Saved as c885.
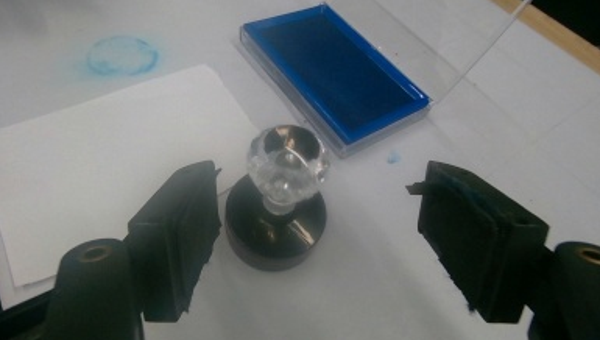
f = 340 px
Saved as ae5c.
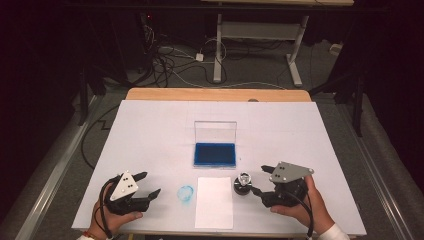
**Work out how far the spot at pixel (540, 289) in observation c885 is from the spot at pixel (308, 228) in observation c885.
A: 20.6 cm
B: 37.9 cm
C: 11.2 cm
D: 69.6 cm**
C: 11.2 cm

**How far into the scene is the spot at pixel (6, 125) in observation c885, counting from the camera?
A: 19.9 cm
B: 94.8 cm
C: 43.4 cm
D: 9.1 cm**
A: 19.9 cm

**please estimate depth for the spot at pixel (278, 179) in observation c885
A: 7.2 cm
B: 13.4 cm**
B: 13.4 cm

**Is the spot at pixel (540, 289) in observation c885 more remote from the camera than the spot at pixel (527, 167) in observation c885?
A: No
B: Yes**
A: No

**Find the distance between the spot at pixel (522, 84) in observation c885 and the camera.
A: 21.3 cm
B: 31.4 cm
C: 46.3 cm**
B: 31.4 cm

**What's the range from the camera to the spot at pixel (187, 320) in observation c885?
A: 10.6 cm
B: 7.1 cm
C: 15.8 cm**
C: 15.8 cm

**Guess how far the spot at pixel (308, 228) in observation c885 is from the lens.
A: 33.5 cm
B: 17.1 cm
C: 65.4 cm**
B: 17.1 cm

